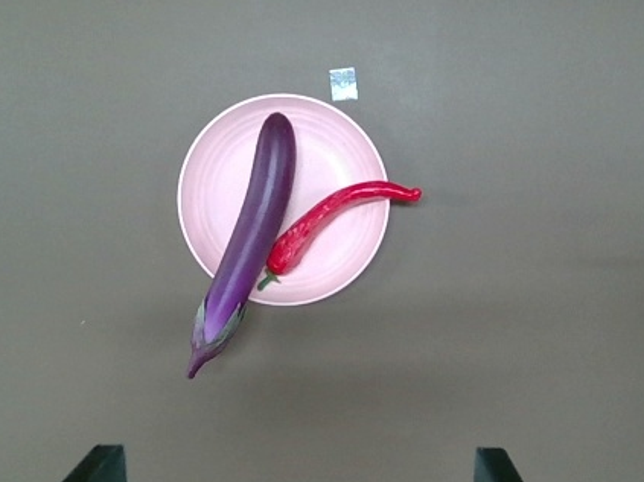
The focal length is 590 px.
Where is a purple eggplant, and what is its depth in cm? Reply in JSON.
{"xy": [221, 310], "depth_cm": 51.5}
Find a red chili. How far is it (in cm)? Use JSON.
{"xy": [296, 239], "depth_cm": 54.4}
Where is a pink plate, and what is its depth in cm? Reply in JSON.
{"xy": [337, 154], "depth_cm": 55.8}
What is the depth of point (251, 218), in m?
0.53
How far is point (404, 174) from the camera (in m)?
0.57
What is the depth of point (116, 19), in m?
0.55
